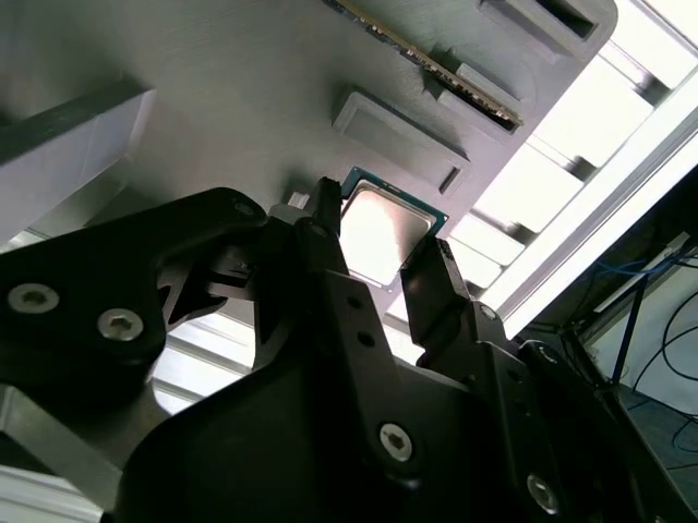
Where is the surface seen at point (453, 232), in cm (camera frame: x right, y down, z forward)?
(5.2, -1.3, 21.4)

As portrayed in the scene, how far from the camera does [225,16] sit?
6.21 inches

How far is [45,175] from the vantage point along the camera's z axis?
0.402 feet

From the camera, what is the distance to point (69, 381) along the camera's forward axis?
61 mm

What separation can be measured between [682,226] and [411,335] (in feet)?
3.381

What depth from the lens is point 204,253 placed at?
0.327 ft

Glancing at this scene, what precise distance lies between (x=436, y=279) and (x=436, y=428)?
70 mm

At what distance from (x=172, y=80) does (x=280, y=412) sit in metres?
0.151

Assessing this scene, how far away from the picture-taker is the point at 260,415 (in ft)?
0.215

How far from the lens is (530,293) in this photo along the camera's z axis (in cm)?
23.4

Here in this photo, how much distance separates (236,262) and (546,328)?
1338 millimetres

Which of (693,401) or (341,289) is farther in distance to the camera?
(693,401)

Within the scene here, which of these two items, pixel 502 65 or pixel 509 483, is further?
pixel 502 65

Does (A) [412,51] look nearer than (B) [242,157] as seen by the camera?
Yes

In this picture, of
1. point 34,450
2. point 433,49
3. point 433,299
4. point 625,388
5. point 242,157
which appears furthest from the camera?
point 625,388

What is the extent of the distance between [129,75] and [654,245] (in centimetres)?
129.4

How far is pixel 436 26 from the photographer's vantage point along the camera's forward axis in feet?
0.522

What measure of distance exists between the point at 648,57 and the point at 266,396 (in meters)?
0.198

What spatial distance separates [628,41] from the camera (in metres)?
0.168

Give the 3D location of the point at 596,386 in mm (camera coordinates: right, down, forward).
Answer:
(591, 303, 1019)

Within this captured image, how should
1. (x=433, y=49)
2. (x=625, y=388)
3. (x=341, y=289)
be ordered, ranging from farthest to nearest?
(x=625, y=388)
(x=433, y=49)
(x=341, y=289)

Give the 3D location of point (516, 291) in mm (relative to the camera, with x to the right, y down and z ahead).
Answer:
(91, 18, 234)

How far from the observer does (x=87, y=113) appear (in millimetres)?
137
